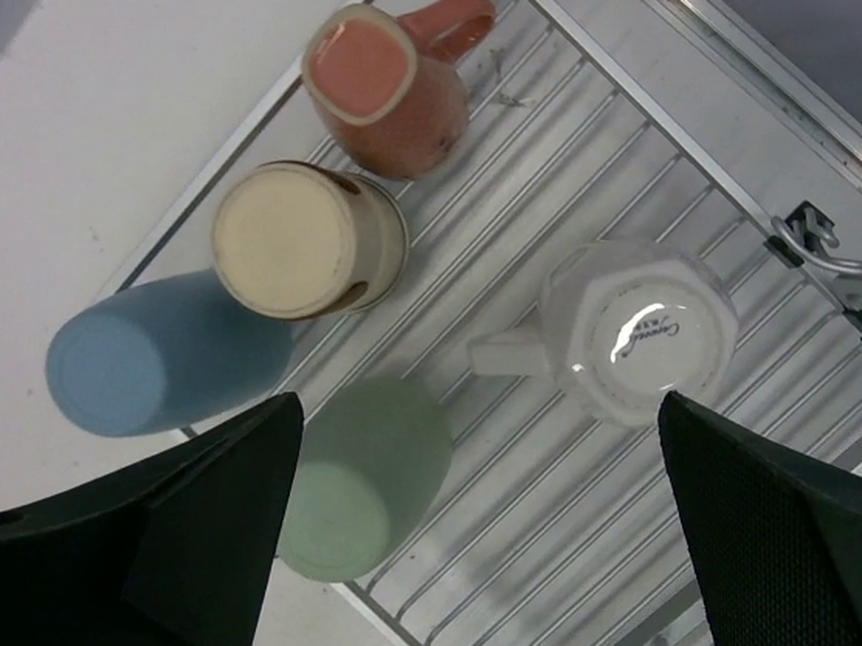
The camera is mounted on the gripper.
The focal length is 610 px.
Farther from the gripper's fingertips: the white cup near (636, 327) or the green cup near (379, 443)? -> The green cup
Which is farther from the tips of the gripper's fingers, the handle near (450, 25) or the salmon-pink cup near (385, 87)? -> The handle
